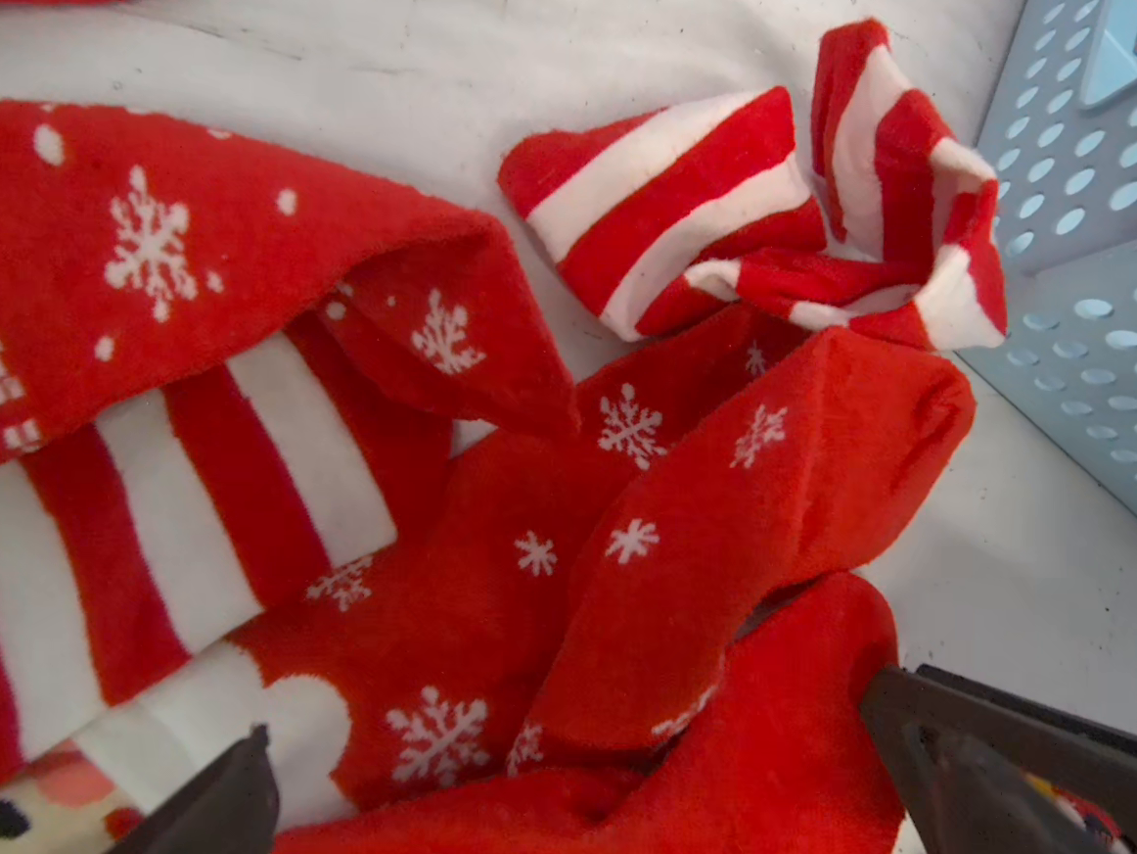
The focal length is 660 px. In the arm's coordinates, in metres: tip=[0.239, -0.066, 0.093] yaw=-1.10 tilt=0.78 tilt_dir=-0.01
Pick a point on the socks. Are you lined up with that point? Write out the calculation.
Socks: at (479, 559)
Going straight down, the gripper lands at: (500, 691)
Offset right in the picture ~ -0.004 m
Offset up in the picture ~ 0.028 m
Picture right, in the arm's axes = (cos(yaw), sin(yaw)) = (cos(-1.10), sin(-1.10)) = (0.454, -0.891)
Picture up, in the arm's axes = (-sin(yaw), cos(yaw)) = (0.891, 0.454)
Move = offset right * picture right + offset up * picture up = -0.004 * (0.454, -0.891) + 0.028 * (0.891, 0.454) = (0.023, 0.016) m
Target = tip + move = (0.239, -0.066) + (0.023, 0.016) = (0.262, -0.050) m
Length of the move = sqrt(0.023**2 + 0.016**2) = 0.028 m
Lined up (within 0.02 m)? 0.028 >= 0.02, so no
